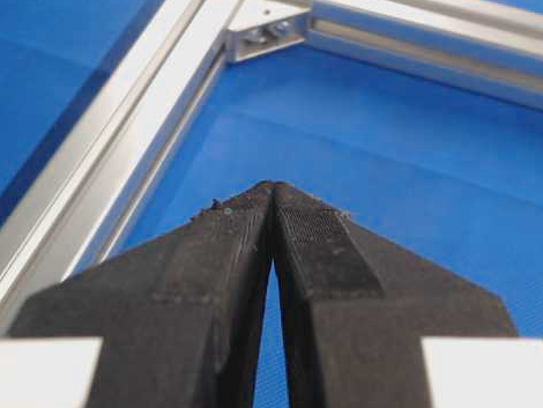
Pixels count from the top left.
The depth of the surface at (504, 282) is 27.5 cm.
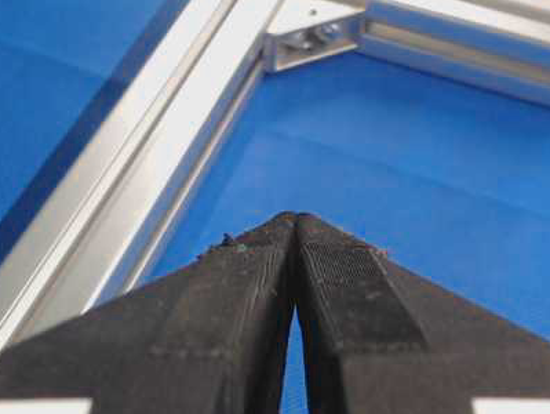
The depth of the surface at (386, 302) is 9.4 cm.
